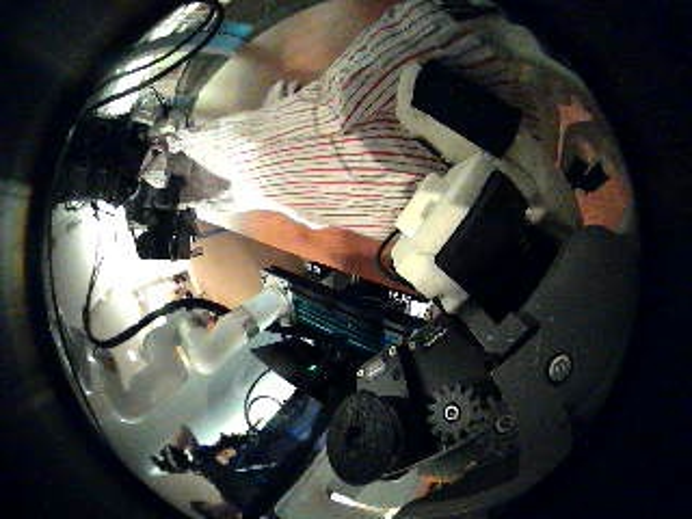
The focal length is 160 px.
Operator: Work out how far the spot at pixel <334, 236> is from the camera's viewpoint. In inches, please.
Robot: 10.5in, roughly.
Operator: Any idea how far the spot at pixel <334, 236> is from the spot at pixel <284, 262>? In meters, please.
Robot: 1.411m
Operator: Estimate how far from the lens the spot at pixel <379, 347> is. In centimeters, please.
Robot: Maybe 37.4cm.
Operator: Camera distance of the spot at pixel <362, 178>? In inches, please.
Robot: About 7.3in from the camera.
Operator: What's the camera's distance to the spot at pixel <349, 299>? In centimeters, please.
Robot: It's roughly 39.9cm from the lens.
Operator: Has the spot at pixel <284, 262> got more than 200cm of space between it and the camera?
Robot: No.
